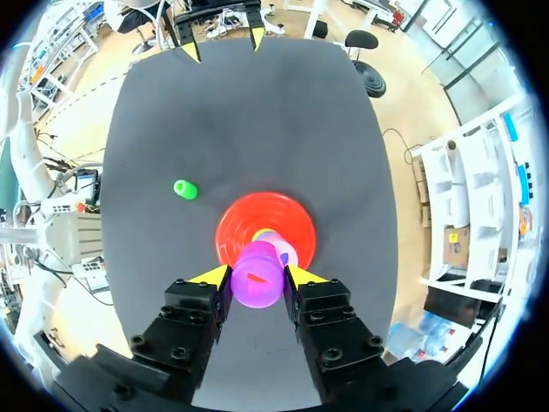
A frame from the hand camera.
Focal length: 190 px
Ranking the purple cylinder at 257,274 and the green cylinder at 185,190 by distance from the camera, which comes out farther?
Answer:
the green cylinder
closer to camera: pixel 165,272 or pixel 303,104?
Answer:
pixel 165,272
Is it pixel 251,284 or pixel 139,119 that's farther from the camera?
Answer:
pixel 139,119
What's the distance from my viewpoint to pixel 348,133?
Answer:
about 0.349 meters
